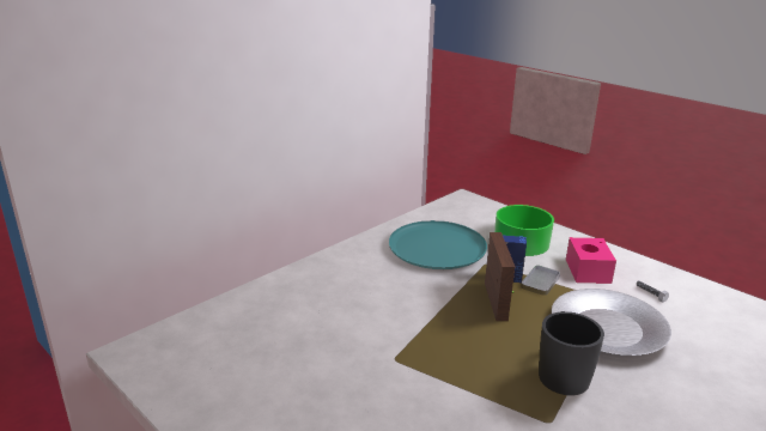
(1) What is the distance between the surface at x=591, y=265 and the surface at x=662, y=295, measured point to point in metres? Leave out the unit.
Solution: 0.131
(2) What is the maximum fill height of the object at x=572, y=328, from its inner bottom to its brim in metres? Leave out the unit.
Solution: 0.088
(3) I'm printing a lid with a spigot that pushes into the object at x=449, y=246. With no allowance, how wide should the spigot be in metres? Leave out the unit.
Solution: 0.198
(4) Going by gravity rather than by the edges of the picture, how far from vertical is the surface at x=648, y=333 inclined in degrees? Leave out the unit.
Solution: 69
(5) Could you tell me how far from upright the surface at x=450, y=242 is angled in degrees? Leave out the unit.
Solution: 90
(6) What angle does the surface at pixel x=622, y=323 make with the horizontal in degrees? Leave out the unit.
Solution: 0
